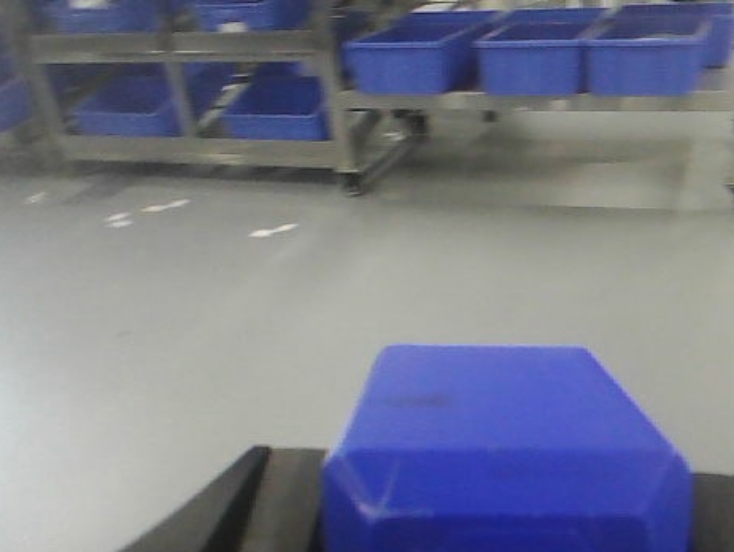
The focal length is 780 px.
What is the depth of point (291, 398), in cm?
189.8
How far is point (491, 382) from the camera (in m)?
0.120
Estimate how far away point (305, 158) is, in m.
3.021
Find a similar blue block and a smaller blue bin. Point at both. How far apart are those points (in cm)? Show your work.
Similar blue block: pixel (507, 508), depth: about 8.4 cm
Smaller blue bin: pixel (525, 59), depth: about 251.4 cm
Difference across the image: about 94.2 cm
Depth difference = 251.4 - 8.4 = 243.0 cm
Straight-line distance = sqrt(difference across the image^2 + depth difference^2) = sqrt(94.2^2 + 243.0^2) = 260.6 cm
